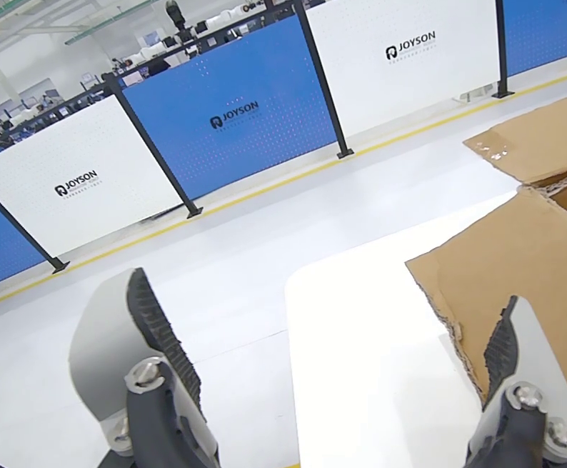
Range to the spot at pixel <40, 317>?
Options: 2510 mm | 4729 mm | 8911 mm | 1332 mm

2510 mm

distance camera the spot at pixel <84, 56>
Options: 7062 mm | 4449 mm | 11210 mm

7062 mm

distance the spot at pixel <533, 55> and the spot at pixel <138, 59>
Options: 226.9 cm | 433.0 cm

433.0 cm

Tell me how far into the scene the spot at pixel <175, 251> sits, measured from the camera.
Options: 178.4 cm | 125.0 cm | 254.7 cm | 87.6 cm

254.7 cm

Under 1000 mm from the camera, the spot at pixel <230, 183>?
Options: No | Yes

No

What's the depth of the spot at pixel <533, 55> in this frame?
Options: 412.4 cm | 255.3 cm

255.3 cm

